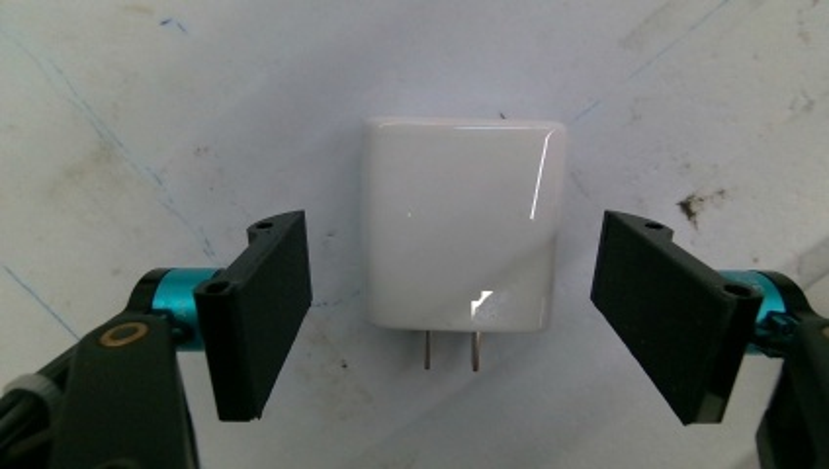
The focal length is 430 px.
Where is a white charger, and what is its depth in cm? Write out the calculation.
Pixel: (462, 176)
Endpoints: (463, 120), (463, 331)
Apparent size = 331 - 120 = 211 px
Actual size ~ 5.0 cm
Depth = focal length * actual size / apparent size = 430 * 5.0 / 211 = 10.2 cm
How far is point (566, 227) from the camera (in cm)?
11.8
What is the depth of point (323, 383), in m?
0.127
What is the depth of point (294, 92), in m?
0.115
